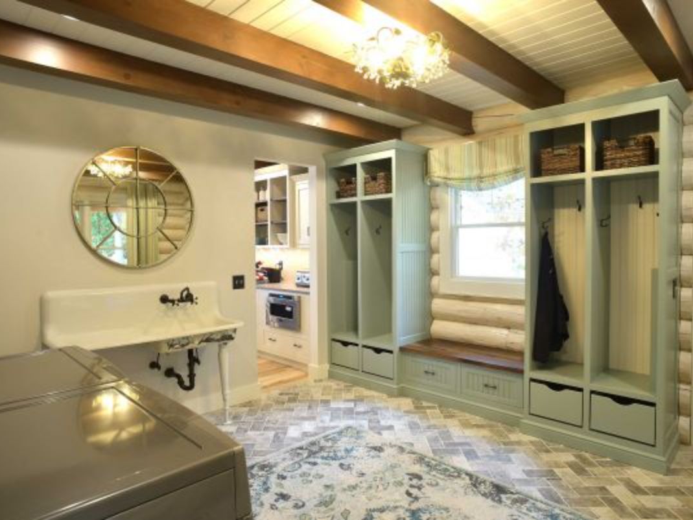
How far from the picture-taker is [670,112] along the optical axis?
2.70 m

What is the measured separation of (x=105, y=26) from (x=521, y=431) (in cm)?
346

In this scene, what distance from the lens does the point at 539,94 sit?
3.22 m

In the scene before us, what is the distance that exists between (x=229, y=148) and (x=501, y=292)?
8.35 ft

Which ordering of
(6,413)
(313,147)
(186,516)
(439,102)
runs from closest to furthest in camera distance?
(186,516) < (6,413) < (439,102) < (313,147)

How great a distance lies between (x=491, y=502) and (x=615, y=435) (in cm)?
104

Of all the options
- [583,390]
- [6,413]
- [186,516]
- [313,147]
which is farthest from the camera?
[313,147]

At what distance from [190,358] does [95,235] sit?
3.55ft

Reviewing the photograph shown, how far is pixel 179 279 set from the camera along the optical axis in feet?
11.4

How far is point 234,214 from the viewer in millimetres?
3786

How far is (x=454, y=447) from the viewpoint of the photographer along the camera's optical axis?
304 cm

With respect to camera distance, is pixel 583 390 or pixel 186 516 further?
pixel 583 390

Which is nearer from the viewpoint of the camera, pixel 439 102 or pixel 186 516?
pixel 186 516

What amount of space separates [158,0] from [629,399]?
3362mm

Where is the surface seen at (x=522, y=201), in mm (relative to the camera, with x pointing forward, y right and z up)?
(3818, 1443, 476)

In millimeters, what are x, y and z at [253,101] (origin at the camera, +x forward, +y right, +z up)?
(3428, -693, 1183)

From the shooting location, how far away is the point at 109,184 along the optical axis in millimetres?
3128

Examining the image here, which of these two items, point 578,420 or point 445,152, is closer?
point 578,420

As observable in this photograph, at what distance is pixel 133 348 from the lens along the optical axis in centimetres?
325

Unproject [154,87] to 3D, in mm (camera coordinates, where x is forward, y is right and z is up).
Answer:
(2927, -1230, 1102)

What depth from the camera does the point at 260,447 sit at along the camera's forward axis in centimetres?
304

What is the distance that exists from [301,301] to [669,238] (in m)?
3.29

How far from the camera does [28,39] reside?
8.10 ft
